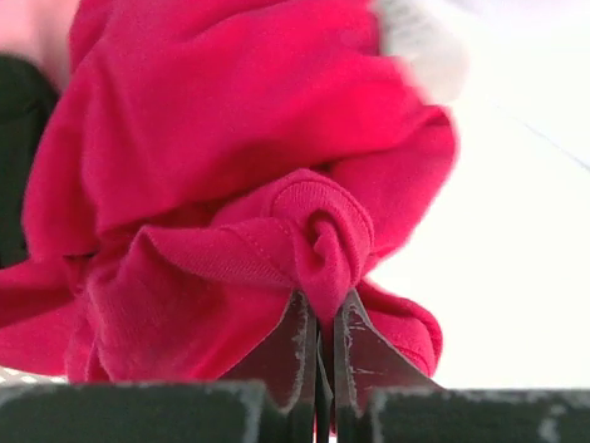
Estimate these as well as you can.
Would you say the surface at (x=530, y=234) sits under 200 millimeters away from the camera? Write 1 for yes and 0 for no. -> 0
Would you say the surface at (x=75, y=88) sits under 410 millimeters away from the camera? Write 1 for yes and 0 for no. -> 1
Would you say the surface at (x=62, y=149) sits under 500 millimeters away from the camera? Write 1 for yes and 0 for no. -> 1
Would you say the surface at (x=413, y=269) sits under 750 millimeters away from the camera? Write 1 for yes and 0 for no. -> 1
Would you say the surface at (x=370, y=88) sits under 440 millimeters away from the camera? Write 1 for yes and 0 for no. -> 1
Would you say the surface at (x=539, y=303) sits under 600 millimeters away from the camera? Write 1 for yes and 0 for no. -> 1
